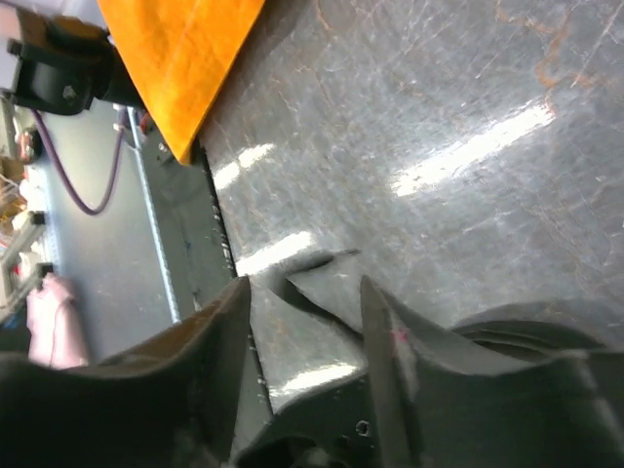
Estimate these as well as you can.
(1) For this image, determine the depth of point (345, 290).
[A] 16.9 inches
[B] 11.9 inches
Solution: B
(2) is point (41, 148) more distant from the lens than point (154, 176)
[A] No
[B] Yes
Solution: B
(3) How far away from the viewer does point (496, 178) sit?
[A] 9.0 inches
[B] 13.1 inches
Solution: A
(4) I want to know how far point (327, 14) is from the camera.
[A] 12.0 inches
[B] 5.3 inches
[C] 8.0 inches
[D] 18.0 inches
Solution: A
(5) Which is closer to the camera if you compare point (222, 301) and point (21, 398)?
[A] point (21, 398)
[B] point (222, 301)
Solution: A
